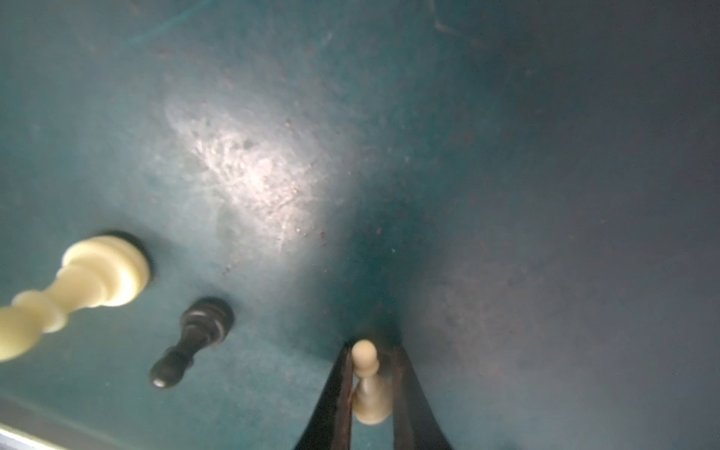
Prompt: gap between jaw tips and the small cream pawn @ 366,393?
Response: Approximately 1 centimetre.

